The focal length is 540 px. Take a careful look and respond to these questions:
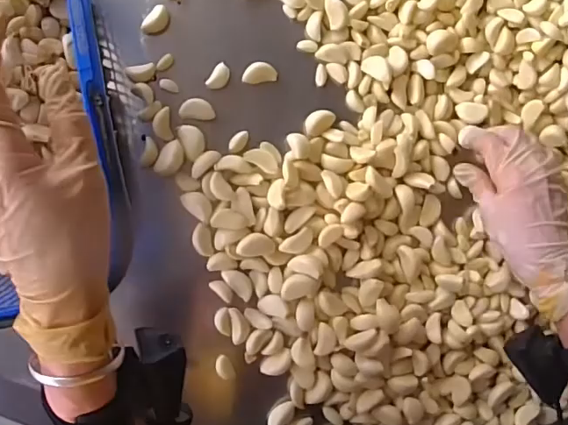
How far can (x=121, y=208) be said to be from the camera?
0.30 metres

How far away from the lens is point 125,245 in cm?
30.9

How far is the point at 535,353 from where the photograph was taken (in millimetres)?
404

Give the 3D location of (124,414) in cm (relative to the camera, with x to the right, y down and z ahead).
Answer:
(-9.7, 12.7, 30.6)

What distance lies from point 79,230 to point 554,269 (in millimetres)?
339

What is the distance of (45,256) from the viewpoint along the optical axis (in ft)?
0.79

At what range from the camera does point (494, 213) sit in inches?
16.54

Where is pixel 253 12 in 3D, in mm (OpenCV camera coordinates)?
(-30, -186, 480)

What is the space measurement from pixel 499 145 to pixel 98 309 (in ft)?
1.09

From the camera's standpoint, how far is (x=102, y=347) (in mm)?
266

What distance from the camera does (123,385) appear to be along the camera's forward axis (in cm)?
30.6

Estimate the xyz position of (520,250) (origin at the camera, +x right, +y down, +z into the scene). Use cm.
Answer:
(18.4, 3.5, 39.7)

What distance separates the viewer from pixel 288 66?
1.585 ft

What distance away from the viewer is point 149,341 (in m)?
0.33
